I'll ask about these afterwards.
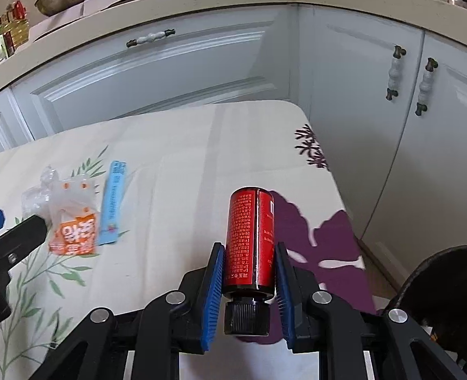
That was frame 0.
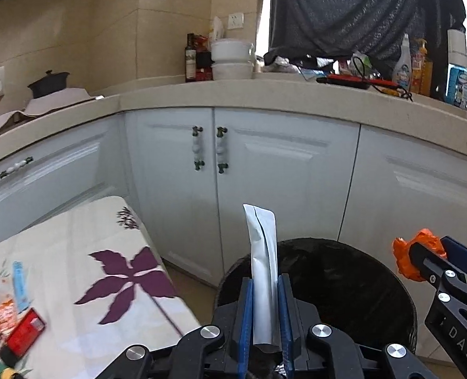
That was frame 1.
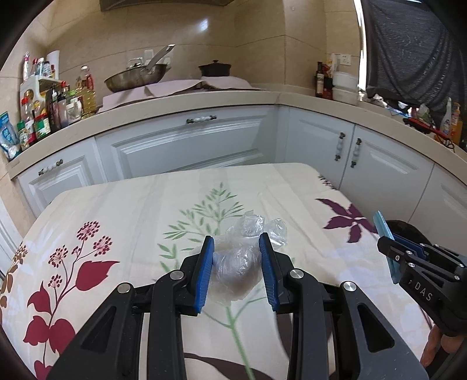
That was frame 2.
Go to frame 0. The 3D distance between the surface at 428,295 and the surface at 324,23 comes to 63 centimeters.
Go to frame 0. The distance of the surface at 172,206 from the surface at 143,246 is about 4 centimeters.
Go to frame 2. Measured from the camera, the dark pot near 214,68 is 77 centimeters away.
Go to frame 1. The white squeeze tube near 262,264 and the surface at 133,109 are 75 centimeters apart.
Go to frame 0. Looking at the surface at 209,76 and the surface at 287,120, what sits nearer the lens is the surface at 287,120.
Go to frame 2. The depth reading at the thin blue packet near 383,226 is 15 centimeters.
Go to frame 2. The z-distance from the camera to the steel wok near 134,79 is 54 centimeters.
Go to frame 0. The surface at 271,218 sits 12 centimeters from the camera.
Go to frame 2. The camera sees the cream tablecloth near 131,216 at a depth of 28 centimeters.
